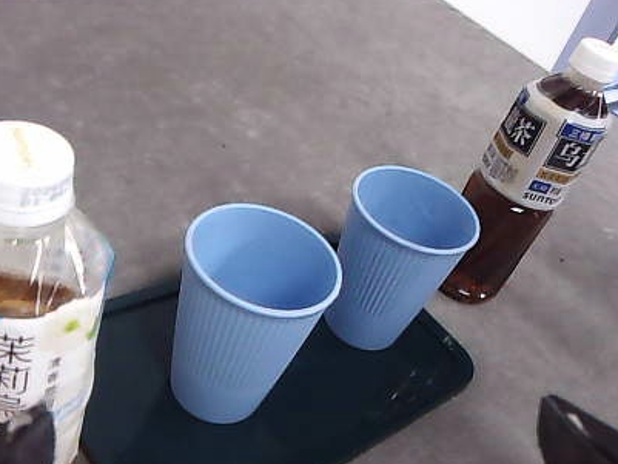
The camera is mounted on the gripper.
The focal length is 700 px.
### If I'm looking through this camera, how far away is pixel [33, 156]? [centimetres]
roughly 20.6 cm

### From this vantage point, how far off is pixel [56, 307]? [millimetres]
roughly 218 mm

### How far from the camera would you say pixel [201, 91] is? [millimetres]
roughly 692 mm

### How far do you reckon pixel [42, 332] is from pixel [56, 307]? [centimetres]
roughly 0.9 cm

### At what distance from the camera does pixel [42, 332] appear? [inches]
roughly 8.5 in

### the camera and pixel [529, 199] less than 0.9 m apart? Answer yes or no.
yes

